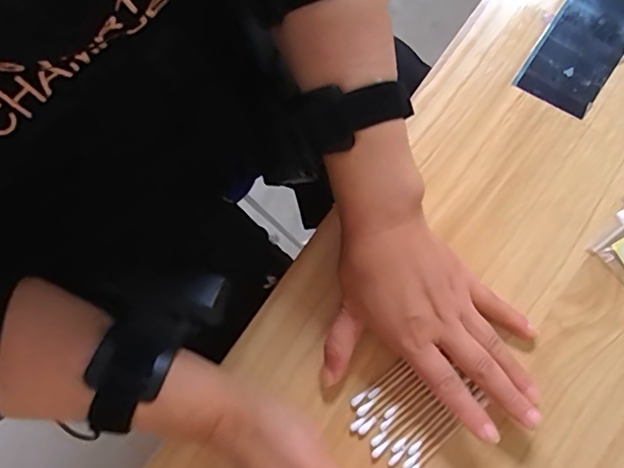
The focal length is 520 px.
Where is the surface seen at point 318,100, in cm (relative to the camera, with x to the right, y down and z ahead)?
(0.6, -7.3, 28.6)

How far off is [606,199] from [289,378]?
0.26 m

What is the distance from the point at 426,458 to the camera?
33.0 cm

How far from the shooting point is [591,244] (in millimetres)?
338

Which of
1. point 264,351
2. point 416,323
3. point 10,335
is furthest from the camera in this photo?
point 264,351

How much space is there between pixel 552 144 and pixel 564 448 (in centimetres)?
21.3

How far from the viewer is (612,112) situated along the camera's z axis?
35.6 cm

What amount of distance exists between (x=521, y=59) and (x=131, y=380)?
0.34 metres

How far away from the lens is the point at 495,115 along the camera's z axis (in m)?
0.37

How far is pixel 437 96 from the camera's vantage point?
1.260 feet

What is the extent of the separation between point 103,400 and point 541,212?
29.4cm

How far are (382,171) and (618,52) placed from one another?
0.24m

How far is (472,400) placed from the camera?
0.30 m

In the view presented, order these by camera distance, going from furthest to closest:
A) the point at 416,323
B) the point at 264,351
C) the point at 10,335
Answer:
1. the point at 264,351
2. the point at 416,323
3. the point at 10,335

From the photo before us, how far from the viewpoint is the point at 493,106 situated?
1.235 feet

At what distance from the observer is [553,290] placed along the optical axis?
336 mm

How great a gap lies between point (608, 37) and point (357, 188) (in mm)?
254

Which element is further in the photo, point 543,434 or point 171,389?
point 543,434

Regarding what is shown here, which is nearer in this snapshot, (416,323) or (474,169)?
(416,323)

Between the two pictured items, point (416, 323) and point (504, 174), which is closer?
point (416, 323)

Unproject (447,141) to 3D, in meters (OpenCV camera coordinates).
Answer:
(0.103, -0.069, 0.374)

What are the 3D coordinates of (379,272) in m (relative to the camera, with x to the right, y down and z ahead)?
(0.042, 0.023, 0.309)

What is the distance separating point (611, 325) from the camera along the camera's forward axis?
1.062 ft
